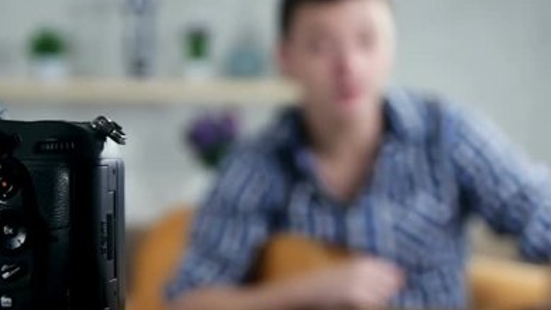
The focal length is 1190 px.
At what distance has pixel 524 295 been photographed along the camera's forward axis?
5.73 ft

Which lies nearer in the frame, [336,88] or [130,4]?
[336,88]

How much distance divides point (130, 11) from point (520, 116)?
82 centimetres

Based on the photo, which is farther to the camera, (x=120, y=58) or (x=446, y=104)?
(x=120, y=58)

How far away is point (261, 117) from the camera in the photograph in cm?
247

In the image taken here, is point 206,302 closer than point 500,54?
Yes

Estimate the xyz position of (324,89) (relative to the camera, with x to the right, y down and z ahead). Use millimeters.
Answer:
(66, -87, 1598)

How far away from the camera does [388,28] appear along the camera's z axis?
1.64 m

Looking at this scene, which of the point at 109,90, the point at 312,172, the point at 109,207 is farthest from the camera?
the point at 109,90

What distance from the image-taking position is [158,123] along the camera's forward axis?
2.46 meters

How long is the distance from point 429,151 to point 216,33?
3.11 feet

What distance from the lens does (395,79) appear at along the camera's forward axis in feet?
7.89

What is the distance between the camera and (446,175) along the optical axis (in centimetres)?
157

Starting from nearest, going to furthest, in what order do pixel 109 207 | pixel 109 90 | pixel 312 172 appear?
pixel 109 207, pixel 312 172, pixel 109 90

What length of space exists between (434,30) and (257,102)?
0.40m

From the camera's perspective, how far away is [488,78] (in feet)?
7.90

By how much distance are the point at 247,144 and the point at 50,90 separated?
2.53 feet

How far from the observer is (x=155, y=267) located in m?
1.84

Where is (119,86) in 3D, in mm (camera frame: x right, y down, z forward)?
(-303, -133, 2304)

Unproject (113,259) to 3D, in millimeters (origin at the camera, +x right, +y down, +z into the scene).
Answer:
(-95, 61, 694)

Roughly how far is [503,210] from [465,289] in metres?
0.13

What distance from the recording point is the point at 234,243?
1610mm

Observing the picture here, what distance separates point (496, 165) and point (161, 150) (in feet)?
3.40
